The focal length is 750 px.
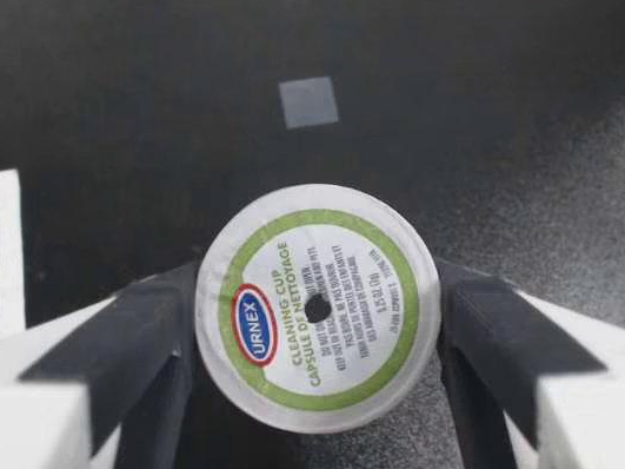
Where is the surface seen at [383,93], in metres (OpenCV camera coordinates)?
(0.024, -0.048, 0.257)

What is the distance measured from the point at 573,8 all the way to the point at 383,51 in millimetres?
72

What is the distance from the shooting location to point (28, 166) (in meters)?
0.246

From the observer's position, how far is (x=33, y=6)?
0.872 feet

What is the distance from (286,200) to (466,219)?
5.33 inches

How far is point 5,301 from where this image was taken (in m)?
0.230

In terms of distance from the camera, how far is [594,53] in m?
0.264

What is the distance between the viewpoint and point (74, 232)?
0.239 metres

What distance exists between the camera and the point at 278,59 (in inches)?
10.27

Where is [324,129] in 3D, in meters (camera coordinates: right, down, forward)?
(0.004, -0.035, 0.253)

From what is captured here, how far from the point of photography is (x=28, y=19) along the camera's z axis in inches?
10.40

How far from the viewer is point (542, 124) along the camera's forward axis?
0.836 feet

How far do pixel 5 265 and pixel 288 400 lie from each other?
151 mm

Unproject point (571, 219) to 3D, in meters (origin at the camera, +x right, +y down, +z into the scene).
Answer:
(0.084, -0.005, 0.244)

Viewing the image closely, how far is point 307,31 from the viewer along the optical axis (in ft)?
0.869

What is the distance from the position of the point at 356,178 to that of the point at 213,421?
8.9 cm

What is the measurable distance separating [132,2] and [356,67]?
0.082 m

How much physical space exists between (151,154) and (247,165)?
0.032m
